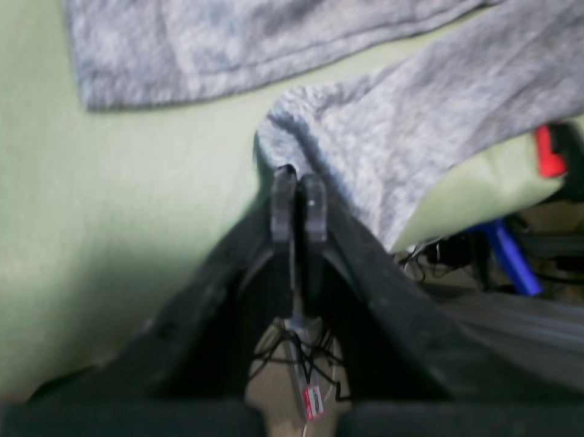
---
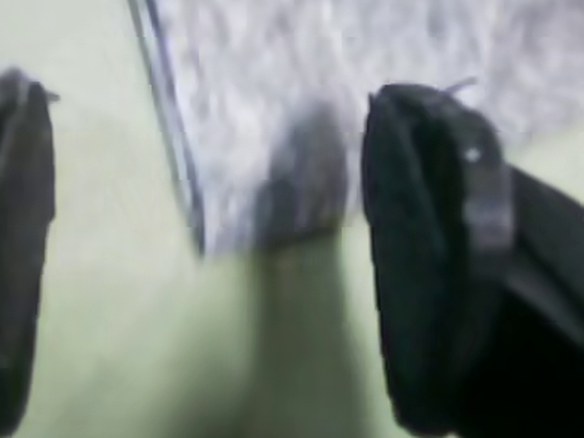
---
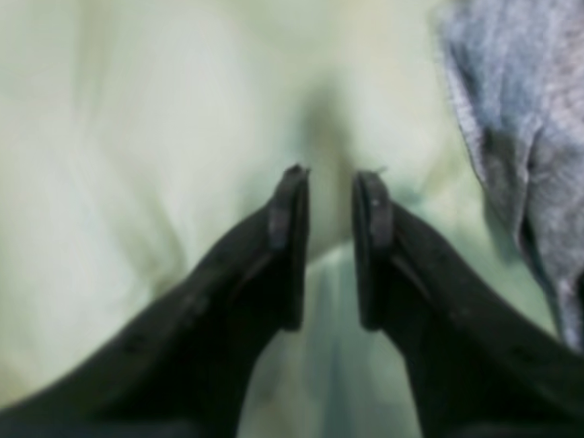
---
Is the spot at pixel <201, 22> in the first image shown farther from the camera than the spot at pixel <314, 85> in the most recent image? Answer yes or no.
no

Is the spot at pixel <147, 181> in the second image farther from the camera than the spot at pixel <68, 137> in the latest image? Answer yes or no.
no

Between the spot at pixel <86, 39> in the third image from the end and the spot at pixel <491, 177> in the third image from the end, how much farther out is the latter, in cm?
approx. 6.5 centimeters

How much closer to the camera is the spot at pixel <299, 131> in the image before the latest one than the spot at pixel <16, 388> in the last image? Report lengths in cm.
9.0 centimeters

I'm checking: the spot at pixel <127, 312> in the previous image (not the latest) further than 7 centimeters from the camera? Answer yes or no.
yes

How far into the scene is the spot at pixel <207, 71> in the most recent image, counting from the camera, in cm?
approx. 17.0 centimeters

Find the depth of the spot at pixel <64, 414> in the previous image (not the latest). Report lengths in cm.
approx. 11.9 centimeters

